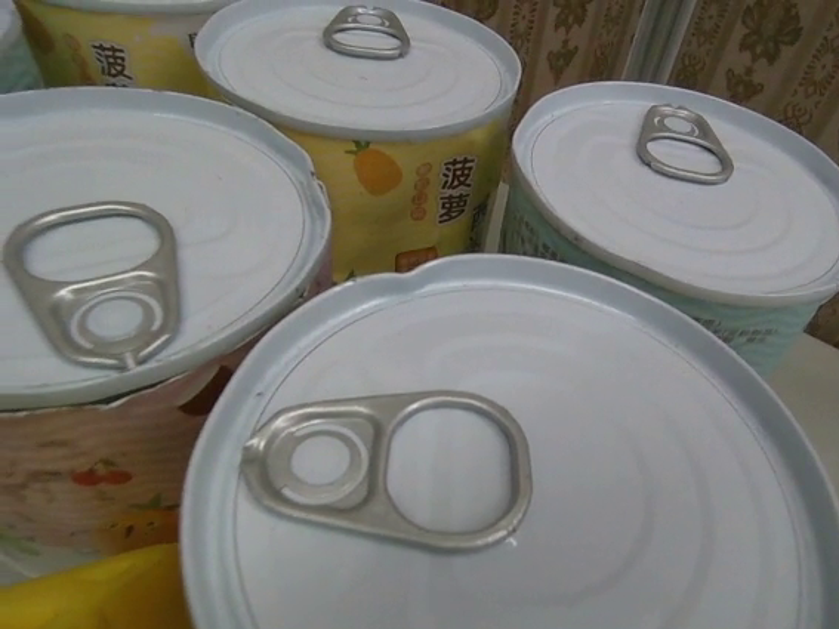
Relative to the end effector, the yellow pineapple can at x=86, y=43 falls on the left.
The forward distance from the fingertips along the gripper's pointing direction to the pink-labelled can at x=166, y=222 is 1.8 centimeters.
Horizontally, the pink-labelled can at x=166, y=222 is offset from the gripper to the left.
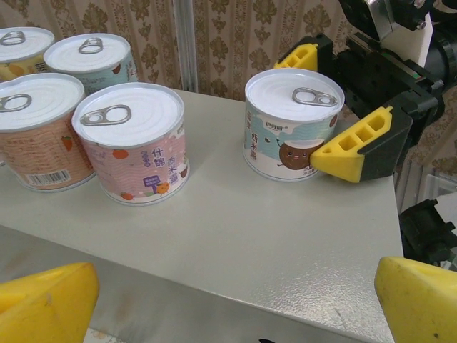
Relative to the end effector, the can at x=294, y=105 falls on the right.
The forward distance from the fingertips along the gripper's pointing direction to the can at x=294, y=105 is 13.3 centimeters.
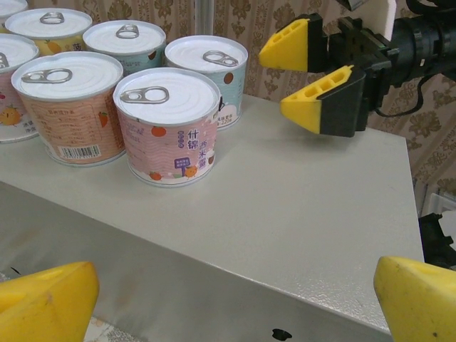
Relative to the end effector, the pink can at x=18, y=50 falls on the left.
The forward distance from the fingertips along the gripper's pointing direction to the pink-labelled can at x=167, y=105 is 12.4 centimeters.
